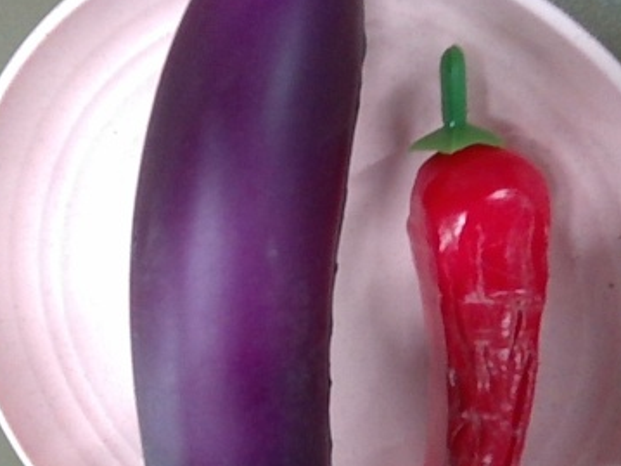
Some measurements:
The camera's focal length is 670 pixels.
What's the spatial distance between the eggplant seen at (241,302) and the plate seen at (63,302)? approx 10.9 cm
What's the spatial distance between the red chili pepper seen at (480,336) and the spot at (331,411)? approx 6.4 cm
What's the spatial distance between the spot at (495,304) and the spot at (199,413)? approx 6.4 cm
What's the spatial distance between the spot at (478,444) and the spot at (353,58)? approx 8.6 cm
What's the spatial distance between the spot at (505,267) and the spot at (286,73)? approx 5.9 cm
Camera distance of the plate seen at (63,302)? It's roughly 20.0 cm from the lens.
